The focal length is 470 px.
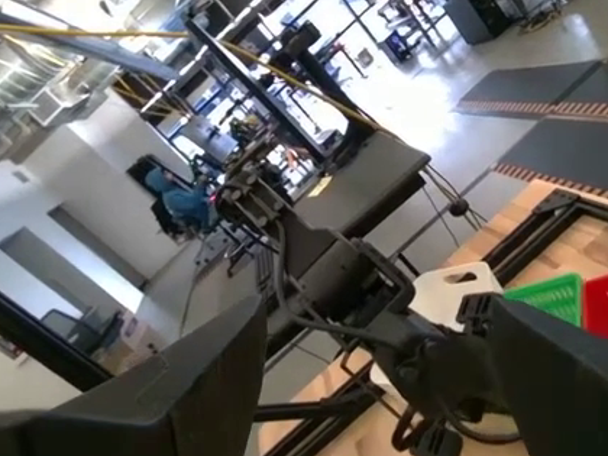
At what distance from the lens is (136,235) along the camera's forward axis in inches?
220.79

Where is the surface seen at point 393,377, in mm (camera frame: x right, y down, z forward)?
(70, 116, 359)

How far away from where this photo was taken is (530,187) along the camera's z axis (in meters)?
0.896

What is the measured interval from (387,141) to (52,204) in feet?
16.584

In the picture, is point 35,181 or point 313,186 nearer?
point 313,186

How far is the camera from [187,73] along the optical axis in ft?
16.085

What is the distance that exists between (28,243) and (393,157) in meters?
5.064

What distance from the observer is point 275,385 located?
283.0 cm

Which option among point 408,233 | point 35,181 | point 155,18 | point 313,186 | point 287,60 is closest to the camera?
point 287,60

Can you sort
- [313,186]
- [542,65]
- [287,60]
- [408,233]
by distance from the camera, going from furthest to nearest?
[542,65], [408,233], [313,186], [287,60]

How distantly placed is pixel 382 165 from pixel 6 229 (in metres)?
5.096

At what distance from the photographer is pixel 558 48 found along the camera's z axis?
11.375 feet

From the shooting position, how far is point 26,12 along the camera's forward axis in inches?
99.52

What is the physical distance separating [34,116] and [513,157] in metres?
4.484

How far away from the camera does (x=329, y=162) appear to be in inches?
59.73

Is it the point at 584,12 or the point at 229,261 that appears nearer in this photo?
the point at 584,12

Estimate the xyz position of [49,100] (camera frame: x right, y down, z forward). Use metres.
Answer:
(-2.494, -1.258, 4.819)

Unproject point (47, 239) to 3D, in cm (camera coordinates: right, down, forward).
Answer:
(-274.7, 12.6, 523.8)

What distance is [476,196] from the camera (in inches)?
107.56

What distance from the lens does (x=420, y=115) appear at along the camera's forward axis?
181.25 inches

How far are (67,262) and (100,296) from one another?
49.8 cm

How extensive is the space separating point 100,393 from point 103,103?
18.762 ft

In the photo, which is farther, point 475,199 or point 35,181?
point 35,181
